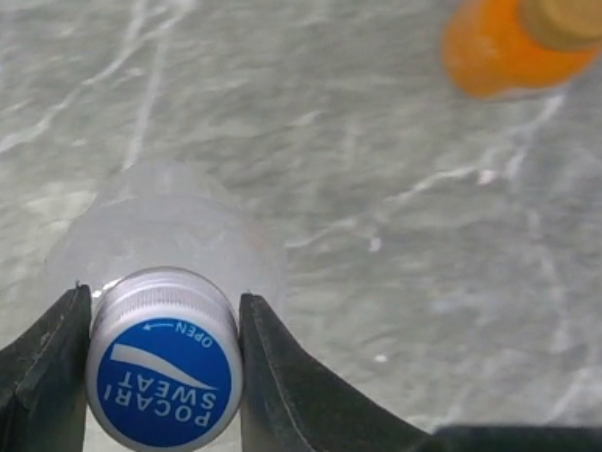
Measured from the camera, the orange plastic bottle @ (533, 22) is 30.7 cm away.
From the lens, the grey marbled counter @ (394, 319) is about 41.6 cm away.
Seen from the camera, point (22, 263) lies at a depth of 40.0 cm.
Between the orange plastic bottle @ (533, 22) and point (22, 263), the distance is 30.6 cm.
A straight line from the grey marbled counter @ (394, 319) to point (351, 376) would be 4.3 cm long.
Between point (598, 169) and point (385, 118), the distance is 12.4 cm.
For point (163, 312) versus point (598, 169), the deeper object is point (598, 169).
